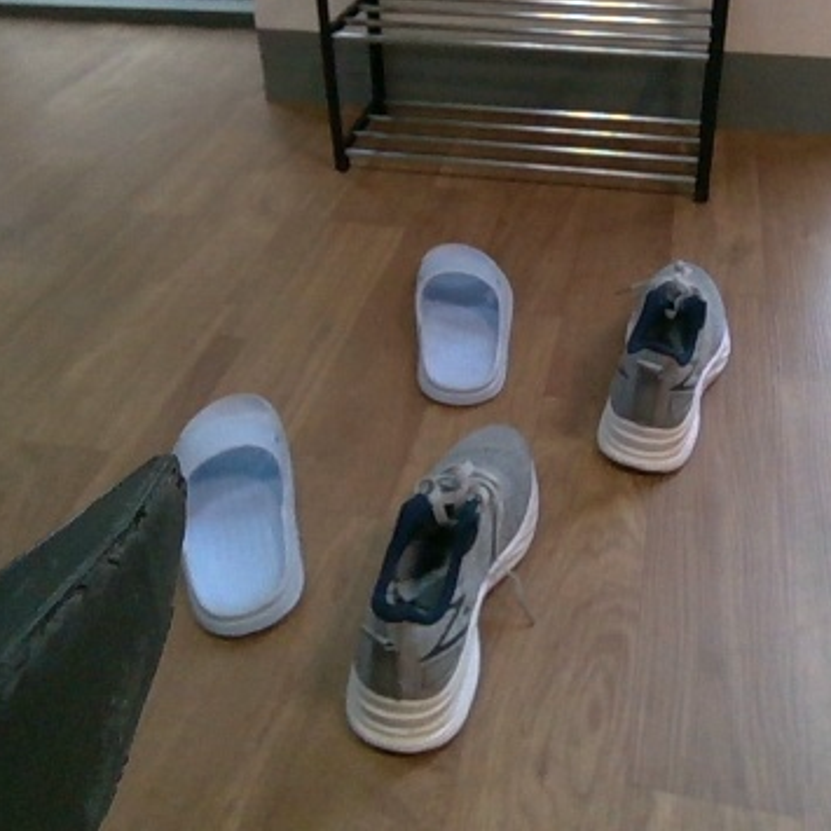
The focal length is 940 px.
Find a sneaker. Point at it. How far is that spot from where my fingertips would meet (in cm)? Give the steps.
Where the fingertips would meet: pixel (570, 490), depth ≈ 10.0 cm
Sneaker: pixel (466, 525), depth ≈ 62.5 cm
Ahead = object depth - fingertip depth = 62.5 - 10.0 = 52.5 cm
Right of the fingertips ≈ -2.8 cm
Down from the fingertips ≈ 14.2 cm
Distance = √(ahead² + right² + down²) = √(52.5² + (-2.8)² + 14.2²) = 54.5 cm
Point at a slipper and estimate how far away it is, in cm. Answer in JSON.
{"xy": [244, 562], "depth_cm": 73.2}
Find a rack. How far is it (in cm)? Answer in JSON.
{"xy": [593, 146], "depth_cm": 142.5}
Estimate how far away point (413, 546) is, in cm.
61.6
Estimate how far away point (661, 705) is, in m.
0.65
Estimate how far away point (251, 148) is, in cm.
140.3
